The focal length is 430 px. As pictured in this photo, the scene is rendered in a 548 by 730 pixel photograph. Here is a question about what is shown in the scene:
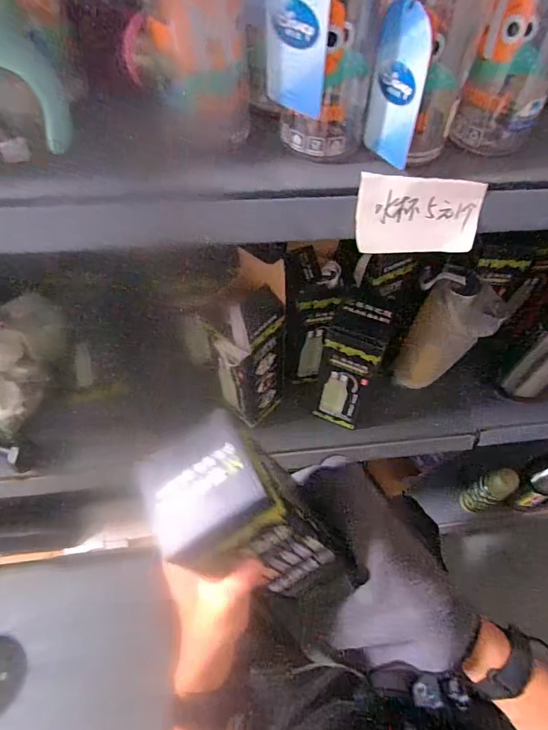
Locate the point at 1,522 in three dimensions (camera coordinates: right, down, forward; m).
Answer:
(-0.661, 0.388, 1.070)

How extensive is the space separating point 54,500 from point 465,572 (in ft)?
3.671

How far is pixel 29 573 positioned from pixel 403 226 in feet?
4.237

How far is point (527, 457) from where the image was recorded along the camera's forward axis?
0.940 meters

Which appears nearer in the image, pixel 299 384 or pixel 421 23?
pixel 421 23

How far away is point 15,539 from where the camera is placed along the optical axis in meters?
1.086

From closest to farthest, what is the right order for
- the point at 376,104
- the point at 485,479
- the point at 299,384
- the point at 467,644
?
the point at 376,104 < the point at 467,644 < the point at 299,384 < the point at 485,479

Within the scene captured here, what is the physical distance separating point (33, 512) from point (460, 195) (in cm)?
121.9

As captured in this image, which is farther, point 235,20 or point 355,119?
point 355,119

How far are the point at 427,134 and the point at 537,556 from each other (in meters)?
1.015

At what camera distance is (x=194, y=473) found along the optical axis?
0.908 feet

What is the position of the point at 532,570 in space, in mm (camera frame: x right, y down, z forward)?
(605, 482, 955)

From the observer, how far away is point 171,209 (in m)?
0.814

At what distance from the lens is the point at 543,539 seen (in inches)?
36.78

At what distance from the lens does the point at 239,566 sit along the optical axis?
302 millimetres

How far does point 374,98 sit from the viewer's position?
0.954 ft

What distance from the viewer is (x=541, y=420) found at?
2.358 feet

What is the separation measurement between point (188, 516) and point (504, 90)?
13.94 inches

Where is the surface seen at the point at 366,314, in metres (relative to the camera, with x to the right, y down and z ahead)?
(0.113, -0.061, 0.520)

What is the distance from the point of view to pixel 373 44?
0.891 ft

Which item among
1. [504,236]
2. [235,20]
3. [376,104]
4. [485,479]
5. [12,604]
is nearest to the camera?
[235,20]

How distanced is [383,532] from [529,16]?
75.9 centimetres

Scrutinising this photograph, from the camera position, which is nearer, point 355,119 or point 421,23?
point 421,23
